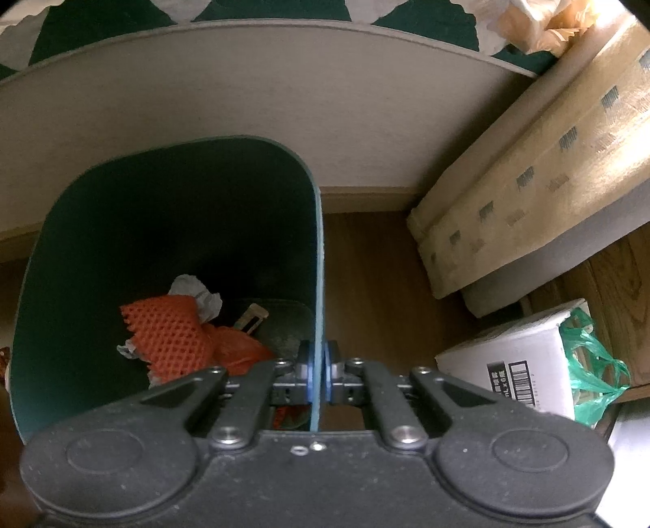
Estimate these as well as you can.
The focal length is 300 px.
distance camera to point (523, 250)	336 mm
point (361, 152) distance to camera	401 mm
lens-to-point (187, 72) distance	209 mm
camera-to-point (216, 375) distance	80 mm
